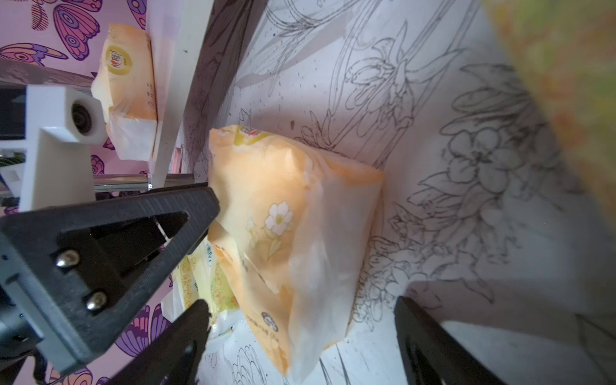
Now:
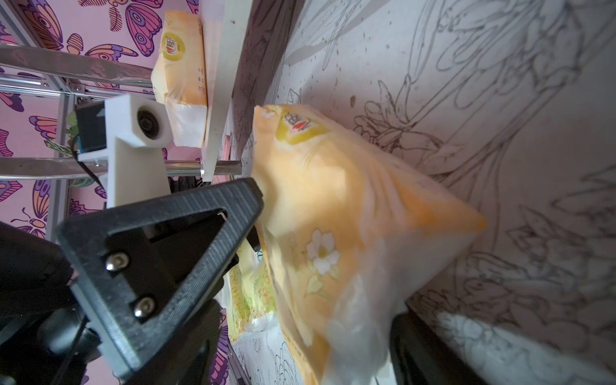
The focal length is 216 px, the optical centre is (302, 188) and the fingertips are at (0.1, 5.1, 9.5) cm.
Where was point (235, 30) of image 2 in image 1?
[187, 58]
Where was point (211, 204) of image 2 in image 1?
[174, 207]
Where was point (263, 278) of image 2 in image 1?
[215, 281]
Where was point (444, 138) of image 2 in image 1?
[352, 157]
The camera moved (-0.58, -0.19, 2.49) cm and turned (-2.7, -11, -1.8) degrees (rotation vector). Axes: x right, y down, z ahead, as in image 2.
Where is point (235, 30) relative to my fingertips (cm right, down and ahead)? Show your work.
In image 1: (187, 58)
Lens distortion: small
Without the rotation = (187, 58) rotated by (2.7, 11, 1.8) degrees = (237, 52)
Parallax in y = 52 - 30 = 22 px
Pixels from centre = 52 - 188 = -136 px
Depth = (focal length × move down - pixels from centre × move ahead) / parallax = (216 × (-0.19) - (-136) × 2.49) / 22 = (-41.04 - (-338.64)) / 22 = 297.6 / 22 = 13.5 cm
Right of the camera ≈ -4.2 cm
Down from the camera ≈ -9.2 cm
From the fingertips = (right, down, depth) - fingertips = (-4.2, -9.2, 13.5) - (0.1, 5.1, 9.5) = (-4.3, -14.3, 4.0) cm
Would the fingertips close on that exact spot? no
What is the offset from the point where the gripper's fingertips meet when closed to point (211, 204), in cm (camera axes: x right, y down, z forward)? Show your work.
In image 1: (174, 207)
Lens distortion: small, but non-square pixels can throw off triangulation
Depth by eye ≈ 8.4 cm
Right of the camera = (x - centre x) × depth / focal length = (211 - 302) × 8.4 / 216 = -3.5 cm
Down from the camera = (y - centre y) × depth / focal length = (204 - 188) × 8.4 / 216 = 0.6 cm
From the fingertips = (right, down, depth) - fingertips = (-3.5, 0.6, 8.4) - (0.1, 5.1, 9.5) = (-3.6, -4.5, -1.1) cm
Would the fingertips close on that exact spot? no
